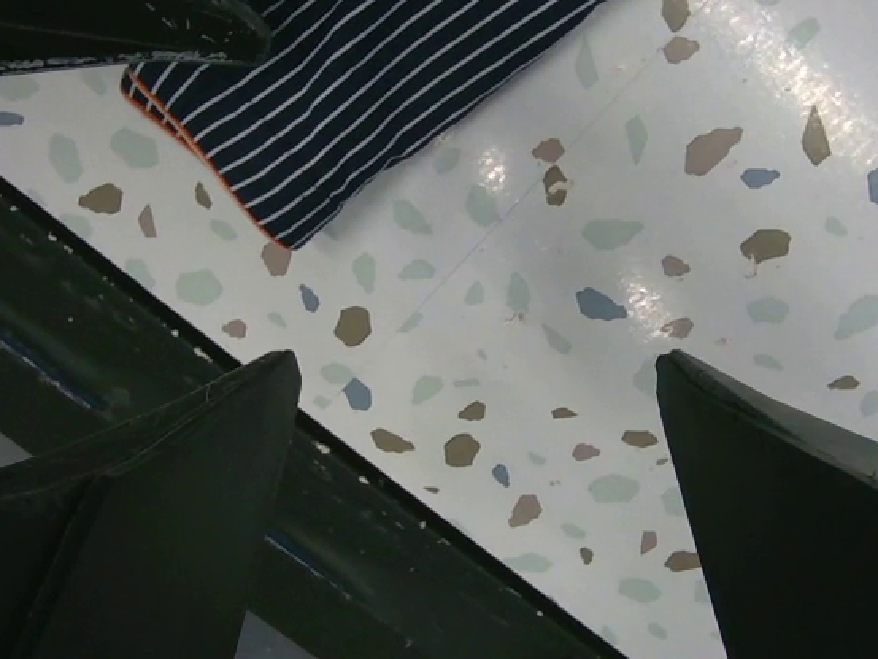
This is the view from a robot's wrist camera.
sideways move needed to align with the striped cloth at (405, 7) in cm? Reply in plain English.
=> 2 cm left, roughly.
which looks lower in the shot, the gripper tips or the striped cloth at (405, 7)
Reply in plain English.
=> In the shot, the gripper tips appear lower than the striped cloth at (405, 7).
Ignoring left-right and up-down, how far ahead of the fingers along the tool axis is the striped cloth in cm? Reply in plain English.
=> That'd be 10 cm.
